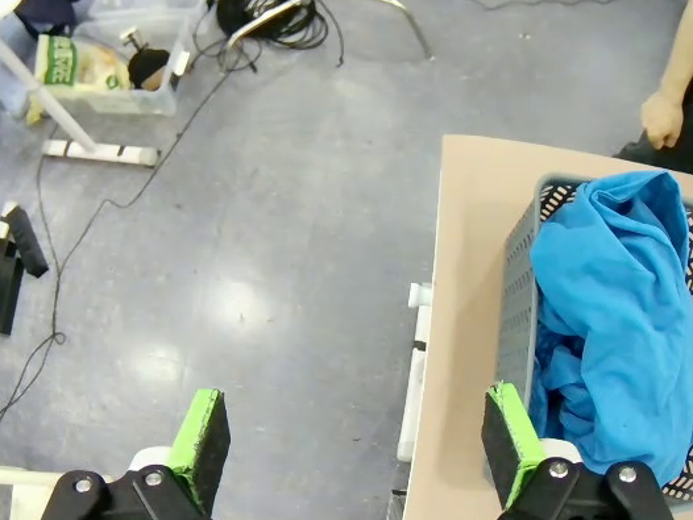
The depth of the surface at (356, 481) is 49.1 in.
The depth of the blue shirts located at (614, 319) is 12.8 in.
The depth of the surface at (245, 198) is 57.8 in.
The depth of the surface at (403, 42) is 63.3 in.
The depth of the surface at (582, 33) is 63.9 in.
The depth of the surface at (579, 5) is 65.6 in.
